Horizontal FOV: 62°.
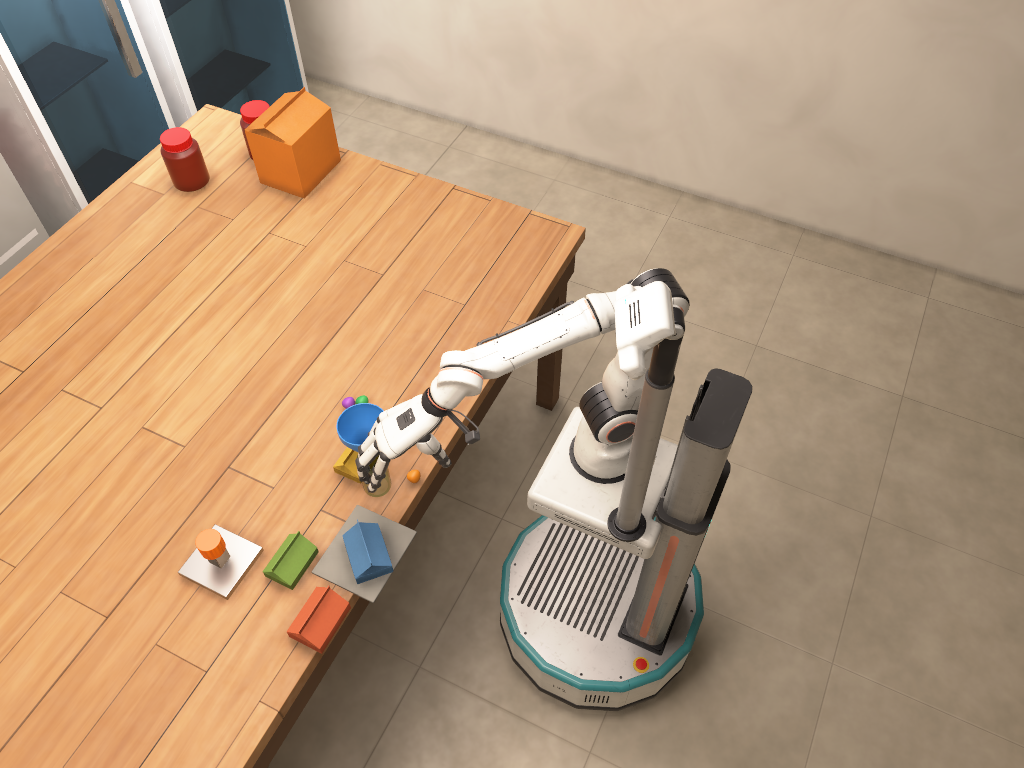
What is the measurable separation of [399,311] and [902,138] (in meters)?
2.31

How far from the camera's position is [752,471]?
126.33 inches

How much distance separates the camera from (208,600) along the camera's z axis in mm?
1954

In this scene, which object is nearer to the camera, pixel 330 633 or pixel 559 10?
pixel 330 633

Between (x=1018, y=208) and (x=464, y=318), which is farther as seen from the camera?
(x=1018, y=208)

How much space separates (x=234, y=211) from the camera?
275.2 centimetres

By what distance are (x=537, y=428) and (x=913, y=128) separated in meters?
1.94

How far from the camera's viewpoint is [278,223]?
271.7 centimetres

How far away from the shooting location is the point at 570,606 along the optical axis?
2615mm

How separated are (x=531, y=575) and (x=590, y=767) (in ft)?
1.95

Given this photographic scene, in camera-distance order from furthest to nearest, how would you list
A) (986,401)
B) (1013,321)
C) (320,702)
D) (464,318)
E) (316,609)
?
(1013,321), (986,401), (320,702), (464,318), (316,609)

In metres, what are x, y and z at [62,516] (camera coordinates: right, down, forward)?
(-1.100, 0.324, 2.084)

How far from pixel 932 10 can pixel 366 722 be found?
3144mm

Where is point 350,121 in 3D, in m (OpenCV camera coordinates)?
(-0.855, -1.390, 4.511)

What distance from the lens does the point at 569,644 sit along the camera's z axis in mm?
2543

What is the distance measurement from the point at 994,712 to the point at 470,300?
2.09 m

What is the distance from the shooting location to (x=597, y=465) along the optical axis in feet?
6.54

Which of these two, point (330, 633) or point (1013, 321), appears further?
point (1013, 321)

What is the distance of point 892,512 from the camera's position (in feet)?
10.18

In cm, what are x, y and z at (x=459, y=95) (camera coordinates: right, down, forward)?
(-26.9, -147.8, 436.4)

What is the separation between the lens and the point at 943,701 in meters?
2.70

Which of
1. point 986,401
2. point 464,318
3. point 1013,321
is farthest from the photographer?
point 1013,321

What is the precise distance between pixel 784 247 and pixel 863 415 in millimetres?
956
